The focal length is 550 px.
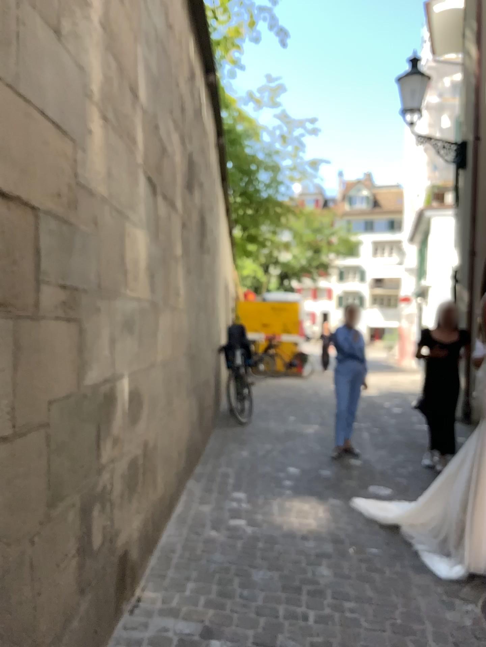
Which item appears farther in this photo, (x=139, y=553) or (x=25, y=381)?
(x=139, y=553)

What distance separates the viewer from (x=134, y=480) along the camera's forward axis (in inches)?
102

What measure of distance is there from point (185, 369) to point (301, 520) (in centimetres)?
138

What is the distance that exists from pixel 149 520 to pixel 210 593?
528mm

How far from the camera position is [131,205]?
2.57 m

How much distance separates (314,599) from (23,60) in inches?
98.0

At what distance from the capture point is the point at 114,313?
7.39 ft

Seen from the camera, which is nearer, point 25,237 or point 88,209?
point 25,237

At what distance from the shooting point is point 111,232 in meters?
2.22

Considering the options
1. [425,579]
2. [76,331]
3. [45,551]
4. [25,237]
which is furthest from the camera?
[425,579]

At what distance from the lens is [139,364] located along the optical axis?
2.70 meters

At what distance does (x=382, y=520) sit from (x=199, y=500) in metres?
1.24

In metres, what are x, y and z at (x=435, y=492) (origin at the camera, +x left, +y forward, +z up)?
(-1.16, 3.35, -1.04)

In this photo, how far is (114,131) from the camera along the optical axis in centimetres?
227

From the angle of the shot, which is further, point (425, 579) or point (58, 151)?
point (425, 579)

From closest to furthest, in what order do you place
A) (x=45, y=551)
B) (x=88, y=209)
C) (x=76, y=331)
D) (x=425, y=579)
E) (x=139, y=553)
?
1. (x=45, y=551)
2. (x=76, y=331)
3. (x=88, y=209)
4. (x=139, y=553)
5. (x=425, y=579)

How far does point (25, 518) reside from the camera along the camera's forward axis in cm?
145

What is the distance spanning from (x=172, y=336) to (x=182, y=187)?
125 centimetres

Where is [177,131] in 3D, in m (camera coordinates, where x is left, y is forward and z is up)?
(0.49, 4.01, 1.39)

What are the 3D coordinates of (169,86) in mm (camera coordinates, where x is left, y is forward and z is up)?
(513, 3793, 1627)

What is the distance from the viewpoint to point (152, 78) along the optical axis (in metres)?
3.13

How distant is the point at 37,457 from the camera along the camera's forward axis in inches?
60.1

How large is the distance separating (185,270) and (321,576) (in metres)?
2.44
